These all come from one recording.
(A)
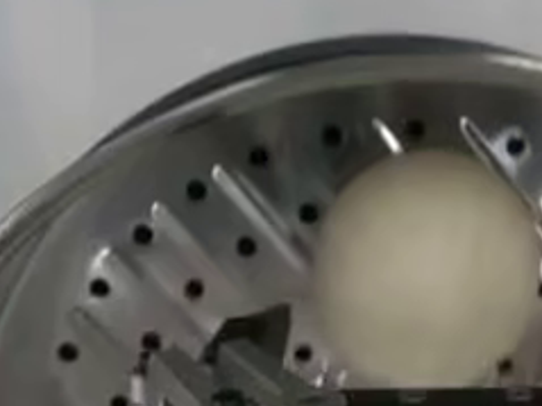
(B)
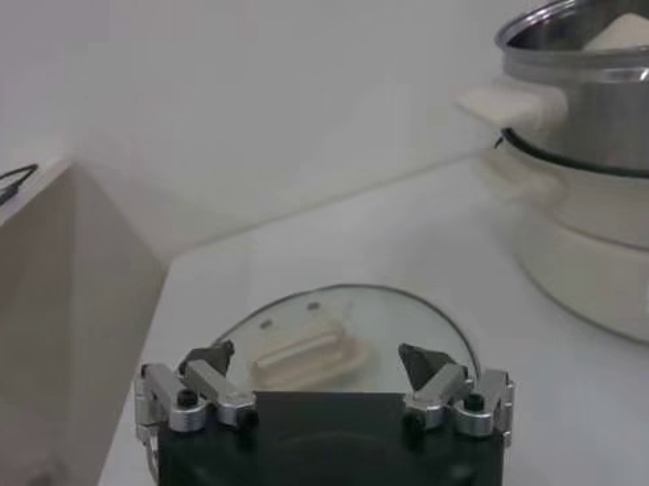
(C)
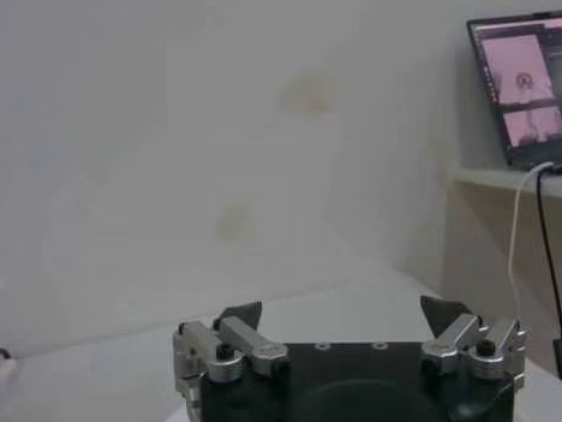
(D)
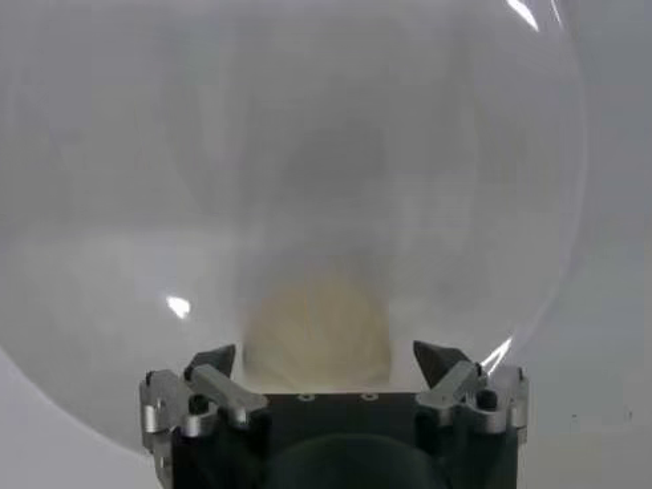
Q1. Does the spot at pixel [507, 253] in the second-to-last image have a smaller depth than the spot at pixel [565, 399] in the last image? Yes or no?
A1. no

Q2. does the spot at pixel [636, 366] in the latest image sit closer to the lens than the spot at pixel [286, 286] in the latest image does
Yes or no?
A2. no

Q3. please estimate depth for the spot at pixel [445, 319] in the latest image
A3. 25.1 centimeters

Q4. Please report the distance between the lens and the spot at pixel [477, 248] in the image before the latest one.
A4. 72.0 centimeters

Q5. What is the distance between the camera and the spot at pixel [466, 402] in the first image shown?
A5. 16.0 centimeters

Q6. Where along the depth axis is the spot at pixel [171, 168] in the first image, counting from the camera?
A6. 24.9 centimeters

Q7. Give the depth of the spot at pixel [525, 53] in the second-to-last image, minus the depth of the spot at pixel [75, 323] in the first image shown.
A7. 36.4 centimeters

